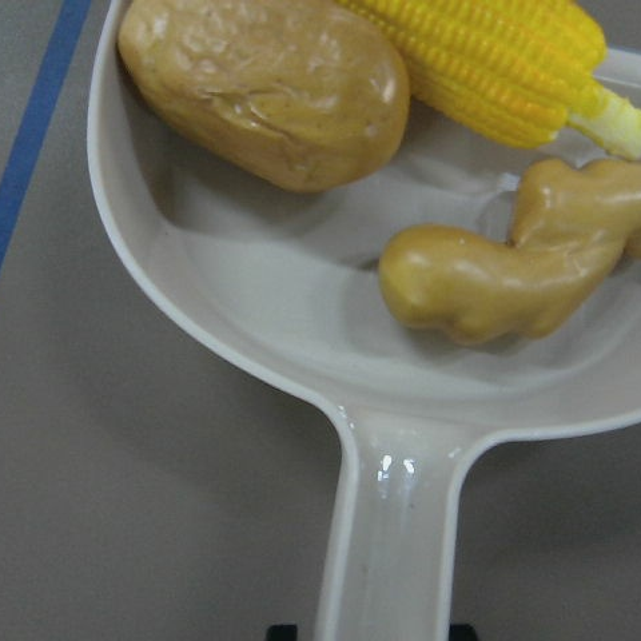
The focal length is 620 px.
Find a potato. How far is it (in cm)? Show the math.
Location: (291, 87)
Edge pixels: (144, 96), (409, 96)
Size in pixels = 409 - 144 = 265 px
Actual size: about 7.8 cm
Depth = focal length * actual size / size in pixels = 620 * 7.8 / 265 = 18.2 cm
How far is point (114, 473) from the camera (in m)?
0.213
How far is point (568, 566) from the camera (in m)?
0.218
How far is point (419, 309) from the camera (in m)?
0.192
